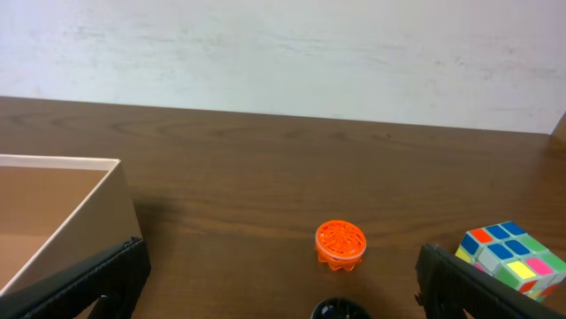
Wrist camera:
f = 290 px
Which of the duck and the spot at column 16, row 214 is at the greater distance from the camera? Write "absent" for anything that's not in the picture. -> absent
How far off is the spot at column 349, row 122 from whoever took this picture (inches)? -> 23.6 inches
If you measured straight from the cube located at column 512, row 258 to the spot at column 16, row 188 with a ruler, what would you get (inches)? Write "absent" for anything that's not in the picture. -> 17.7 inches
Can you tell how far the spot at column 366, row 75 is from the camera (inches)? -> 21.9 inches
